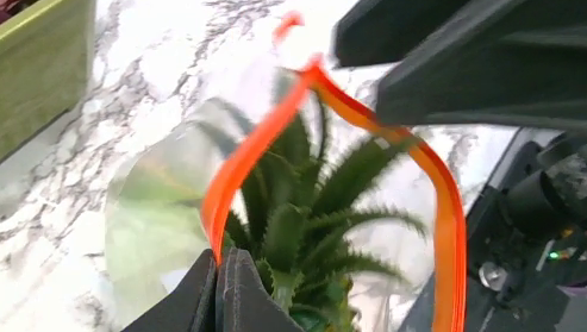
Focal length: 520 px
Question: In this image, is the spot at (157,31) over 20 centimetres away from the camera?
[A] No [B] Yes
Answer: [B]

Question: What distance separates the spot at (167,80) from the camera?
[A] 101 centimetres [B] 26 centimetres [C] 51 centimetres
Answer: [C]

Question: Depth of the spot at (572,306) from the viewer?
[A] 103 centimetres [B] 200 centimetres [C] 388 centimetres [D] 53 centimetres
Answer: [D]

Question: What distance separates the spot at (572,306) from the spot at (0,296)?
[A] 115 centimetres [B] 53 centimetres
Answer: [B]

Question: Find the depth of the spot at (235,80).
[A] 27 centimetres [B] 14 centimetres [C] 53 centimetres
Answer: [C]

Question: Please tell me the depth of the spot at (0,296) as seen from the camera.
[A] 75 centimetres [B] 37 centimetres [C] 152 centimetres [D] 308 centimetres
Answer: [B]

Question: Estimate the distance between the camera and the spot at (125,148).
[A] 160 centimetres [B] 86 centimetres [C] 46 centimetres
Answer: [C]

